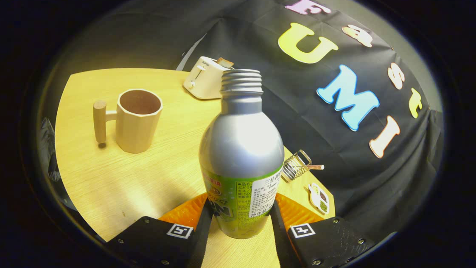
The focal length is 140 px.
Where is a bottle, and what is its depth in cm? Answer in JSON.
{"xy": [240, 153], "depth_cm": 7.7}
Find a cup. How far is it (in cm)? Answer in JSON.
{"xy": [137, 134], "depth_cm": 18.9}
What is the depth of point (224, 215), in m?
0.10
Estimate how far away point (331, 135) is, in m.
0.63
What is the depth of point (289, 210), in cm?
10.1
